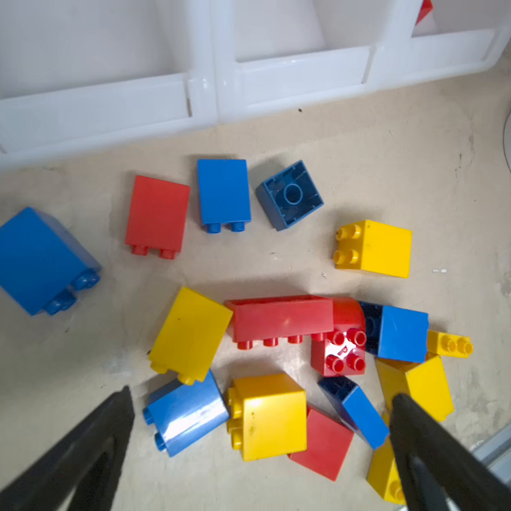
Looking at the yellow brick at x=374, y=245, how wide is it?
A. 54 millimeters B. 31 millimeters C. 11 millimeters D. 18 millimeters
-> B. 31 millimeters
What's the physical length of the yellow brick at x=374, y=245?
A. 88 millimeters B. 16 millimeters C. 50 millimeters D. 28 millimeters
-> C. 50 millimeters
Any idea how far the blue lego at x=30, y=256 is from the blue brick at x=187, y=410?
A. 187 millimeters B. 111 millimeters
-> B. 111 millimeters
